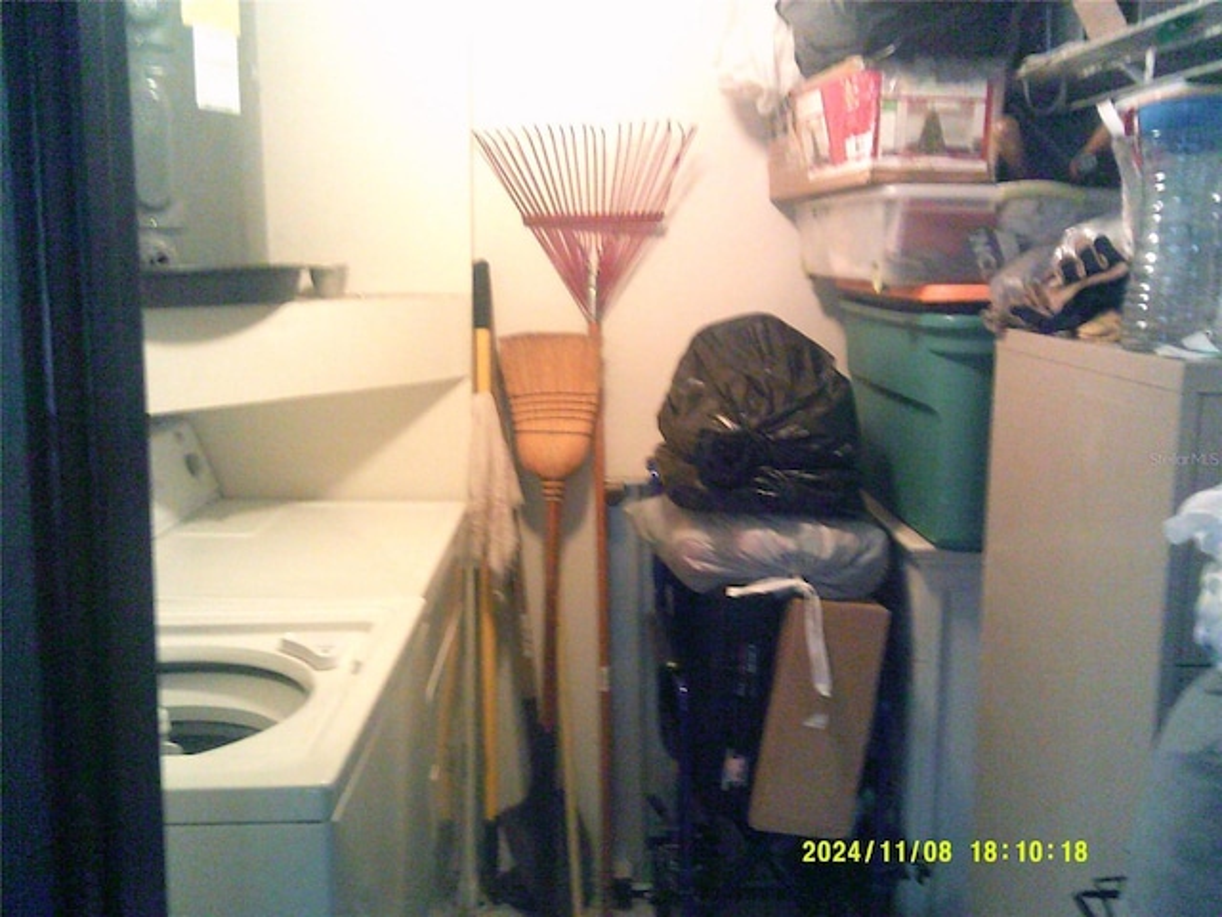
[request] From the cardboard box located at 837,732, how far is the green storage tub located at 923,417?
[reply] 1.8 feet
[request] Could you work out the distance between the white plastic bag located at 762,549 and pixel 707,690?
[reply] 0.9 feet
[request] How far does the camera sit from the cardboard box located at 837,732?
[reply] 9.0 feet
[request] Is the white plastic bag located at 762,549 in excess of 21 feet from the lens? Answer yes or no.
[reply] No
[request] Guess how far pixel 860,566 is from the lens.
[reply] 9.0 feet
[request] Give me the range from the camera to the plastic storage bin located at 936,228.
[reply] 8.7 feet
